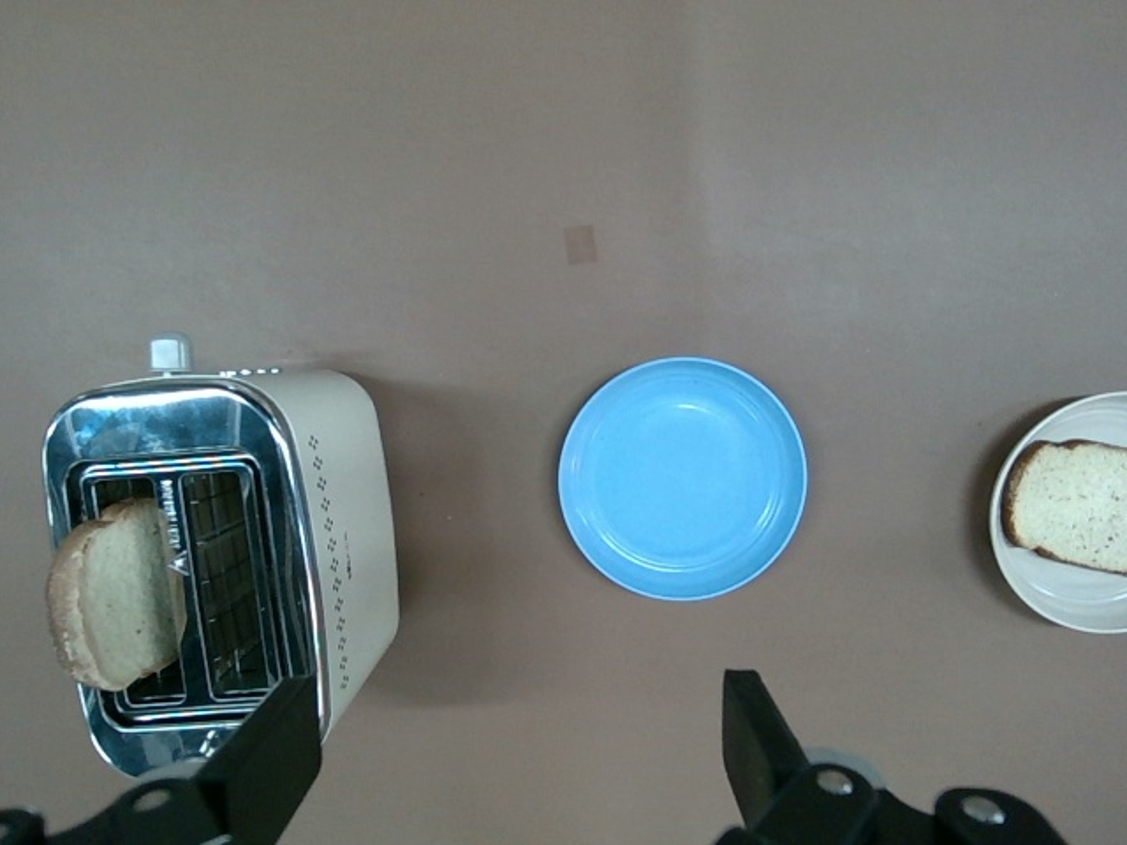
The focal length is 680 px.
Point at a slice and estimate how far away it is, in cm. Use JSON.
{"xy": [115, 597], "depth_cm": 38.1}
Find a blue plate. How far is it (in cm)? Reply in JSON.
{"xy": [682, 462], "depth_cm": 56.3}
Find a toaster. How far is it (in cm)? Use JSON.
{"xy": [259, 462], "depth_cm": 39.1}
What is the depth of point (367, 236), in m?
0.552
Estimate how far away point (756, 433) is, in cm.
55.4
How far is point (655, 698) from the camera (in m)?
0.592
